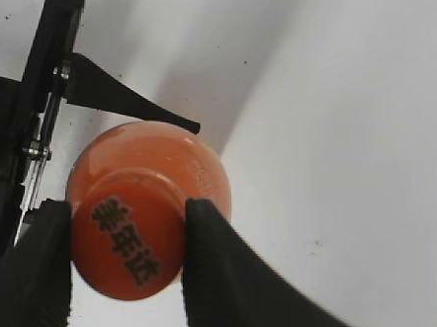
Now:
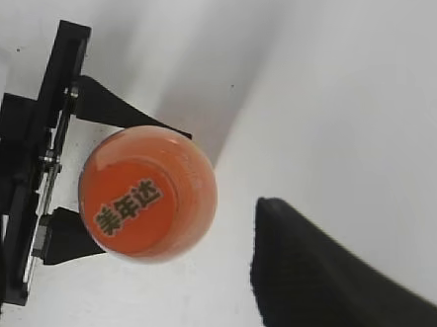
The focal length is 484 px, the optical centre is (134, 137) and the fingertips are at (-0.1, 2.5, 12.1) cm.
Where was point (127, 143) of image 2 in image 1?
[125, 146]
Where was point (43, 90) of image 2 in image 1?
[29, 70]
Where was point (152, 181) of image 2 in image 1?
[155, 204]
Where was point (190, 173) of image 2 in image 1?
[202, 186]
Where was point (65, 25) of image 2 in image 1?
out of view
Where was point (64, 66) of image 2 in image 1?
[53, 42]
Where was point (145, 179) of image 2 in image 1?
[146, 201]
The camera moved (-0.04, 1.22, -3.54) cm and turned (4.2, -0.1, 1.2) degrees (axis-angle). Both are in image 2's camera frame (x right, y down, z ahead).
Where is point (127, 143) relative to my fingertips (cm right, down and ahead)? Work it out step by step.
In image 1: (125, 146)
Lens distortion: small
Corrected for the turn = (125, 146) rotated by (-4.2, 0.1, -1.2) degrees = (126, 182)
Shift in y = 182 - 143 = 39 px
Pixels from centre = 182 - 137 = 45 px
Depth = (focal length * move down - pixels from centre * move ahead) / shift = (484 * 1.22 - 45 * (-3.54)) / 39 = (590.48 - (-159.3)) / 39 = 749.78 / 39 = 19.2 cm
Right of the camera = (x - centre x) * depth / focal length = (127 - 134) * 19.2 / 484 = -0.3 cm
Down from the camera = (y - centre y) * depth / focal length = (143 - 137) * 19.2 / 484 = 0.2 cm
Offset = (right, down, depth) - fingertips = (-0.3, 0.2, 19.2) - (-0.1, 2.5, 12.1) = (-0.2, -2.3, 7.1) cm
Between the fingers? no
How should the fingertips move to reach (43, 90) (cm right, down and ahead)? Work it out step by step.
In image 1: (29, 70)
Lens distortion: small
Corrected for the turn = (29, 70) rotated by (-4.2, 0.1, -1.2) degrees = (30, 108)
Shift in y = 108 - 90 = 18 px
Pixels from centre = 108 - 137 = -29 px
Depth = (focal length * move down - pixels from centre * move ahead) / shift = (484 * 1.22 - (-29) * (-3.54)) / 18 = (590.48 - 102.66) / 18 = 487.82 / 18 = 27.1 cm
Right of the camera = (x - centre x) * depth / focal length = (43 - 134) * 27.1 / 484 = -5.1 cm
Down from the camera = (y - centre y) * depth / focal length = (90 - 137) * 27.1 / 484 = -2.6 cm
Offset = (right, down, depth) - fingertips = (-5.1, -2.6, 27.1) - (-0.1, 2.5, 12.1) = (-5.0, -5.1, 15.0) cm
Between the fingers? no
